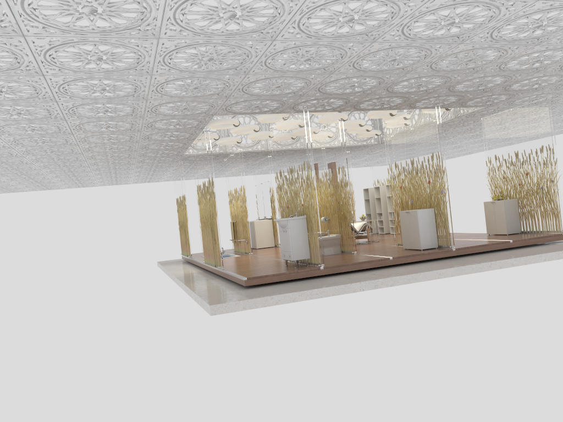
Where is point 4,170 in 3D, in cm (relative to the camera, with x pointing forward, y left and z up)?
(1269, 722, 107)

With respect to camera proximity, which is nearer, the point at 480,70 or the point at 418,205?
the point at 480,70

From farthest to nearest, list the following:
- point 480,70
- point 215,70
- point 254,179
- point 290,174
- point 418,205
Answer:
point 254,179 > point 418,205 > point 290,174 > point 480,70 > point 215,70

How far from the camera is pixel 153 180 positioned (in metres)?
19.4

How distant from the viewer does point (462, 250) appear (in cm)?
847

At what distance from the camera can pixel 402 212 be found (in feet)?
30.1

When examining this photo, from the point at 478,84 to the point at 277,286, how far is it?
4937mm

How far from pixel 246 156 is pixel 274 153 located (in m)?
5.84

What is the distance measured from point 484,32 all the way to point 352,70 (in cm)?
174

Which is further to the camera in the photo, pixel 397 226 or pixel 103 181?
pixel 103 181

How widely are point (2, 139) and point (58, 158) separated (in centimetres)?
274

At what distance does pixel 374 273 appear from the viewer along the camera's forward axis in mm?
7581

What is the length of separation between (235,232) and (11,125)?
6.36 meters

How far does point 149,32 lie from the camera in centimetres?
479

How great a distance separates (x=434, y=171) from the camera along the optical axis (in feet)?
28.6

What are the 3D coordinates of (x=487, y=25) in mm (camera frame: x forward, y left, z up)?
(5562, -2349, 2117)

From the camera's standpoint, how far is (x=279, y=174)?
9146mm

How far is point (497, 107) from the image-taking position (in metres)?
10.9

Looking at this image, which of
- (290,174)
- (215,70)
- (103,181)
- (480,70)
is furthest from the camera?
(103,181)

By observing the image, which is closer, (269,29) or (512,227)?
(269,29)

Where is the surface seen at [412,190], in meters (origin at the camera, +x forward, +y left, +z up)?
(9.44, -2.53, 0.39)

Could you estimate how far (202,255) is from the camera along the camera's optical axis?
1347 cm

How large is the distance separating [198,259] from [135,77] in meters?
6.80
